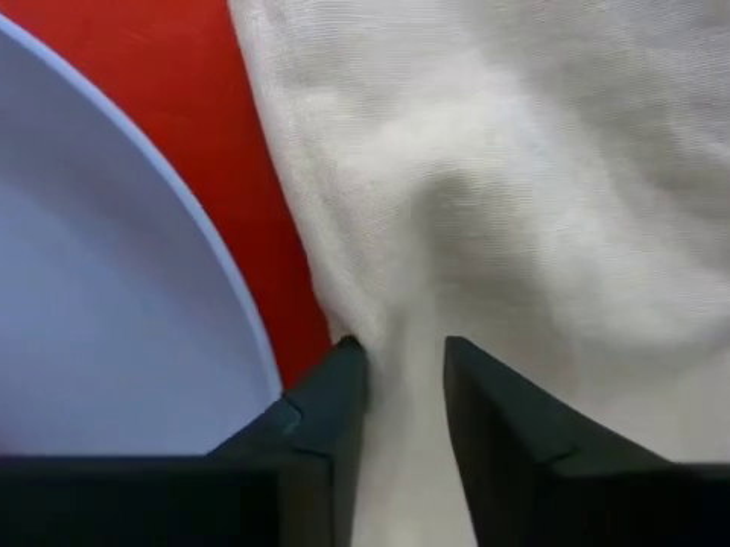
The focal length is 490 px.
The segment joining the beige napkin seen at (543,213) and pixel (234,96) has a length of 9 cm.
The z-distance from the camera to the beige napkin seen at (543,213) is 12 cm.
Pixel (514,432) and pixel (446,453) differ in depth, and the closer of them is pixel (514,432).
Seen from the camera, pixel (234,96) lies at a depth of 13 cm.
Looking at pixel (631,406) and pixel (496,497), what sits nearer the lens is pixel (496,497).
